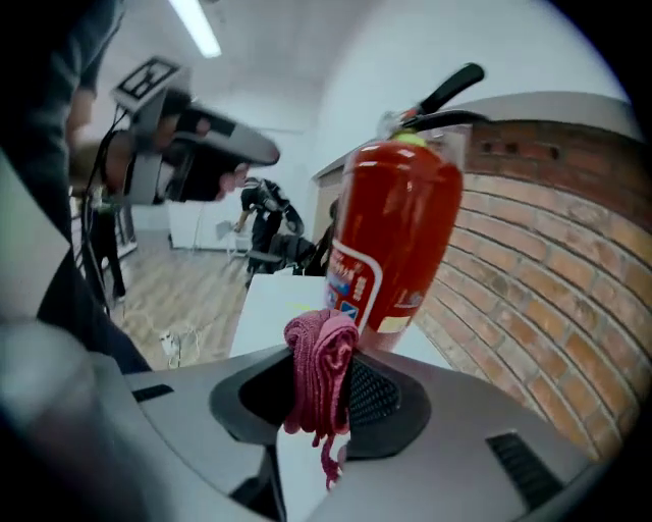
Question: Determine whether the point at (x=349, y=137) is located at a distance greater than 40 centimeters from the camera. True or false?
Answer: True.

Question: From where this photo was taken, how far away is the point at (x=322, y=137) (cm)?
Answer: 147.3 centimeters.

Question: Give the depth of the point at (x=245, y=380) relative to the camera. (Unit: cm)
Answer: 5.5 centimeters.

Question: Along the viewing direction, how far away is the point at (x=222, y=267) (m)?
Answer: 2.158 meters.

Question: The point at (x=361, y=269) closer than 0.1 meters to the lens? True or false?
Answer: False.

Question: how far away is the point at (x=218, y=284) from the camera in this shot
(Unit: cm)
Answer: 176.2 centimeters.

